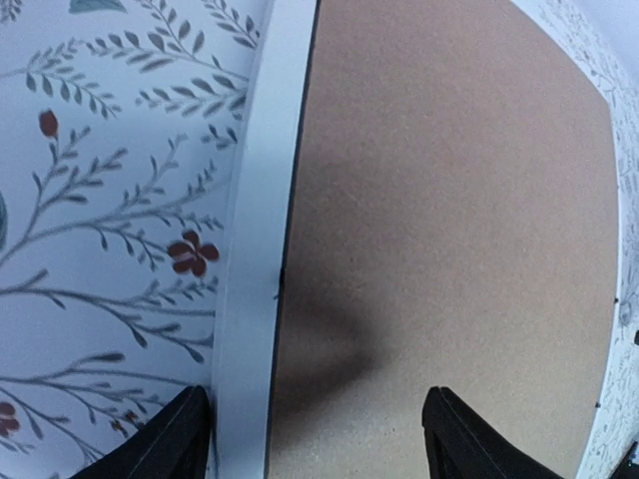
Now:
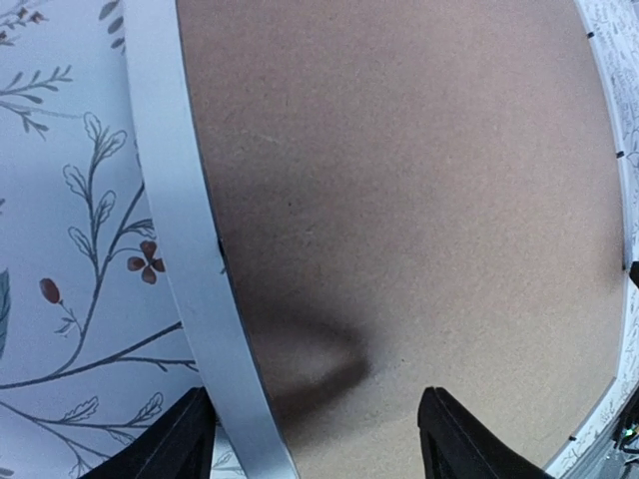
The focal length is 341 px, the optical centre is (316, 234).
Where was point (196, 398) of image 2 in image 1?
on the gripper
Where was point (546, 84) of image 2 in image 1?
[593, 288]
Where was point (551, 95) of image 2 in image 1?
[594, 295]
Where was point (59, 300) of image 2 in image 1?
out of view
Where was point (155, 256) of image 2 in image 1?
on the gripper
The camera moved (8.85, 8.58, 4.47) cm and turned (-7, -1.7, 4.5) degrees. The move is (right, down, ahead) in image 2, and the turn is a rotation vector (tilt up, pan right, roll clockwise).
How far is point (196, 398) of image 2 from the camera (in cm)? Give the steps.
In image 1: it moves with the camera, so can't triangulate
Depth by eye ≈ 8.3 cm
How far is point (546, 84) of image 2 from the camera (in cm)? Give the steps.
In image 1: (593, 288)
Lens distortion: too large to triangulate
Depth by eye ≈ 15.1 cm
